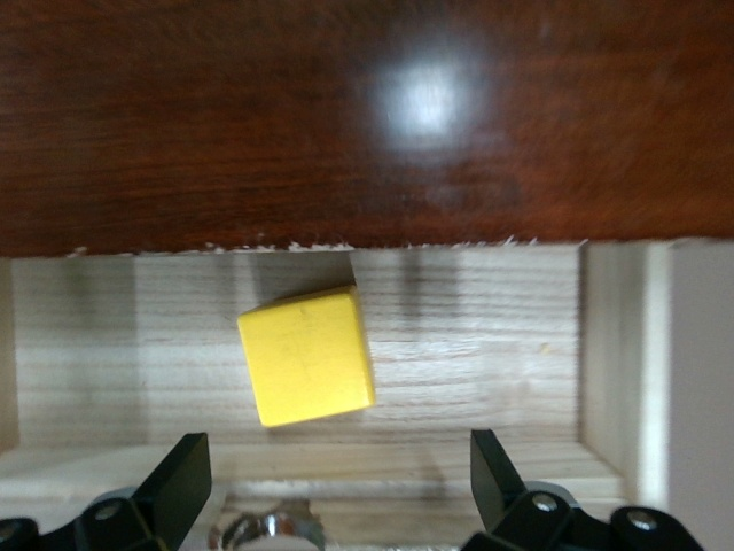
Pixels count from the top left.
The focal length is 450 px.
What's the horizontal offset of the yellow block at [307, 357] from the tool tip in this view?
1.4 cm left

How close are the fingertips to the metal handle mount at [262, 530], distance-wise?
about 6.0 cm

What is the forward (approach-axis) distance from the jaw tips to the yellow block at [307, 357]?
about 2.0 cm

Along the gripper frame's vertical axis, how far is the yellow block at [307, 357] from where the gripper points?
2.5 cm up

